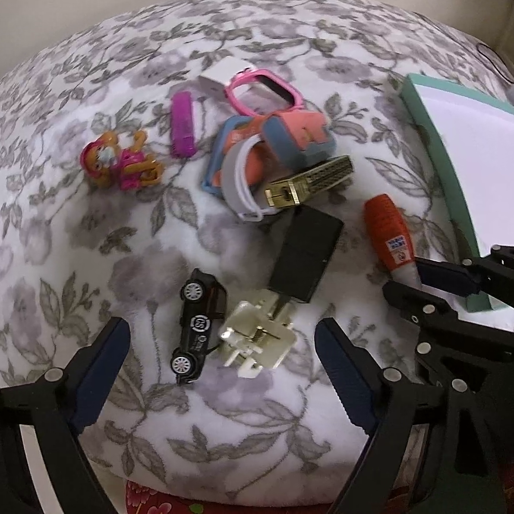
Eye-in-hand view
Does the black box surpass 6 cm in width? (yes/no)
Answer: No.
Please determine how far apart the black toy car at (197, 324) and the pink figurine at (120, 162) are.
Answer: 13.6 cm.
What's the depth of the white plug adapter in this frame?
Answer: 12.6 cm.
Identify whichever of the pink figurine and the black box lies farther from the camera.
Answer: The pink figurine.
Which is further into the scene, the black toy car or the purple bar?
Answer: The purple bar.
